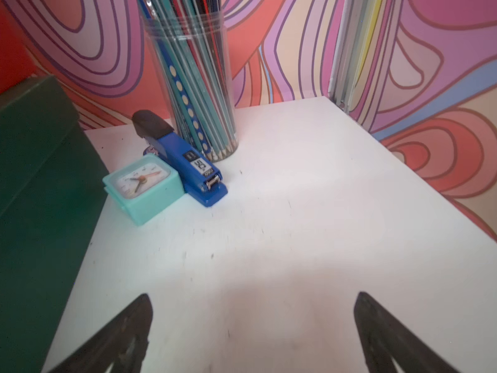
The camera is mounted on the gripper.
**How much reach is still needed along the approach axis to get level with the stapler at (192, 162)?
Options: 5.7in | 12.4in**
5.7in

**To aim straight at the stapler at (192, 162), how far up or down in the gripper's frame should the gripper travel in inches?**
0.4in up

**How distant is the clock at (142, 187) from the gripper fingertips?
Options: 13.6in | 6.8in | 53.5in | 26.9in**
6.8in

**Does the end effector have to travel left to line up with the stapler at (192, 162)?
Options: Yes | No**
Yes

